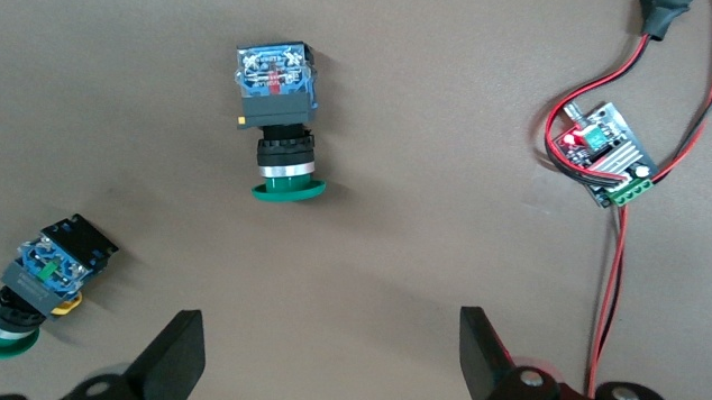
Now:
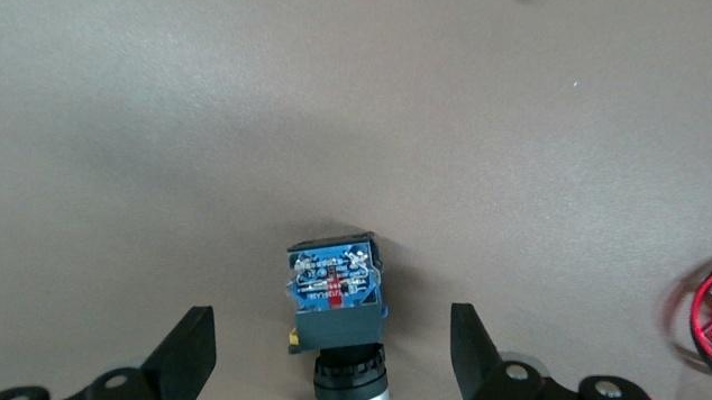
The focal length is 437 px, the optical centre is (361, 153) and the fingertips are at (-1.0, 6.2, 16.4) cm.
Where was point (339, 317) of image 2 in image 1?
[277, 101]
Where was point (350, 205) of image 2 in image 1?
[293, 22]
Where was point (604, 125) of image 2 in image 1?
out of view
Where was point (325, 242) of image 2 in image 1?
[268, 44]
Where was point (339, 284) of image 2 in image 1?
[278, 76]
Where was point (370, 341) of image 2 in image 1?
[300, 121]
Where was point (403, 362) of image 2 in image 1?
[329, 151]
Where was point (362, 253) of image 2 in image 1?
[297, 54]
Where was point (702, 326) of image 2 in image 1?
[555, 135]
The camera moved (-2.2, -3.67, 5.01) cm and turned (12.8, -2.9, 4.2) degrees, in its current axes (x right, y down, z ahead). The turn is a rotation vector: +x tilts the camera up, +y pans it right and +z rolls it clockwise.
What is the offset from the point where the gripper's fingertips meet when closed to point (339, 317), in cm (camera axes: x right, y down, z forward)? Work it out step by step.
In image 1: (277, 101)
Lens distortion: small
Corrected for the turn = (277, 101) rotated by (-12.8, 2.9, -4.2) degrees = (300, 204)
Disparity in y = 204 − 317 = -113 px
Pixels from centre = 204 − 153 = 51 px
Depth = (focal length × move down − pixels from centre × move ahead) ÷ disparity = (437 × (-3.67) − 51 × 5.01) ÷ (-113) = (-1603.79 − 255.51) ÷ (-113) = -1859.3 ÷ (-113) = 16.5 cm
Right of the camera = (x − centre x) × depth ÷ focal length = (339 − 361) × 16.5 ÷ 437 = -0.8 cm
Down from the camera = (y − centre y) × depth ÷ focal length = (317 − 153) × 16.5 ÷ 437 = 6.2 cm
From the fingertips = (right, down, depth) − fingertips = (-0.8, 6.2, 16.5) − (-1.0, 6.2, 16.4) = (0.2, 0.0, 0.1) cm
Between the fingers? yes
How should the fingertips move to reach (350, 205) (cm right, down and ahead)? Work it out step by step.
In image 1: (293, 22)
Lens distortion: small
Corrected for the turn = (293, 22) rotated by (-12.8, 2.9, -4.2) degrees = (312, 128)
Disparity in y = 128 − 205 = -77 px
Pixels from centre = 128 − 153 = -25 px
Depth = (focal length × move down − pixels from centre × move ahead) ÷ disparity = (437 × (-3.67) − (-25) × 5.01) ÷ (-77) = (-1603.79 − (-125.25)) ÷ (-77) = -1478.54 ÷ (-77) = 19.2 cm
Right of the camera = (x − centre x) × depth ÷ focal length = (350 − 361) × 19.2 ÷ 437 = -0.5 cm
Down from the camera = (y − centre y) × depth ÷ focal length = (205 − 153) × 19.2 ÷ 437 = 2.3 cm
From the fingertips = (right, down, depth) − fingertips = (-0.5, 2.3, 19.2) − (-1.0, 6.2, 16.4) = (0.5, -3.9, 2.8) cm
Between the fingers? no
